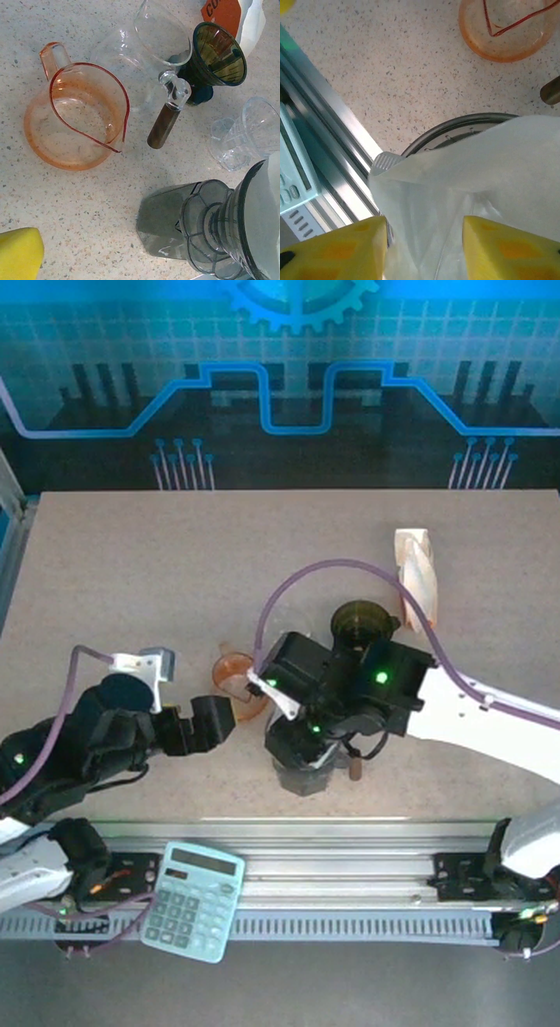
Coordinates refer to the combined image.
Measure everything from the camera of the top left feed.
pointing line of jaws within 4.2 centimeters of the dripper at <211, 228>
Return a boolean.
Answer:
False
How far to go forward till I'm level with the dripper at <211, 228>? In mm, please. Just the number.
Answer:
102
